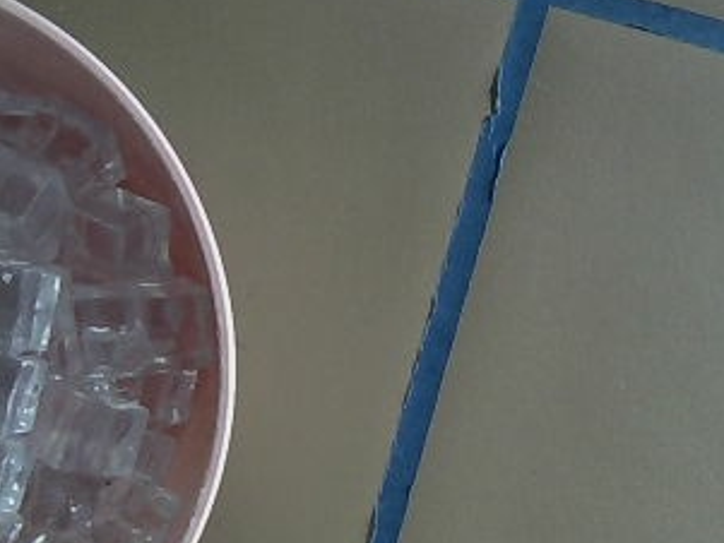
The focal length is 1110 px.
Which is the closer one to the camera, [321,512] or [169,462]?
[169,462]

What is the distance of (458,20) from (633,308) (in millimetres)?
110

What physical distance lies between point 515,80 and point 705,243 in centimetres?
8.2

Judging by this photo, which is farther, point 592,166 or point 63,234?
point 592,166

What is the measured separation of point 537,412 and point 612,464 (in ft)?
0.10

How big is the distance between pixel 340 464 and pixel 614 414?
9.2 cm

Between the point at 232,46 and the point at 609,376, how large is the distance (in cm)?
16.4

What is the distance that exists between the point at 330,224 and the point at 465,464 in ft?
0.30

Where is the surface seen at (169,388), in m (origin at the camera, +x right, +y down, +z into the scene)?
(-0.055, 0.034, 0.320)

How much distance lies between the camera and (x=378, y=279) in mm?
367

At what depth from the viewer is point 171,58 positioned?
0.38m

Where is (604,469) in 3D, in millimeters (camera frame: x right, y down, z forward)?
(80, 65, 358)

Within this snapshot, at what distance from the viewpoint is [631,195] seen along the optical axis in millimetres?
364

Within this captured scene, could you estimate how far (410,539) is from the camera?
0.36 meters

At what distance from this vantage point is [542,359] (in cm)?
36.2

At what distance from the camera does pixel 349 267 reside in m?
0.37

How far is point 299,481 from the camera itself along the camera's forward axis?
364 millimetres

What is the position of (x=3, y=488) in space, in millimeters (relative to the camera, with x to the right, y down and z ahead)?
(-102, 62, 318)

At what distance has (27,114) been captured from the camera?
331 millimetres

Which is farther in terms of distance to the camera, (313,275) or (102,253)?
(313,275)

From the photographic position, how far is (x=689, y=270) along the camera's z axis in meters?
0.36
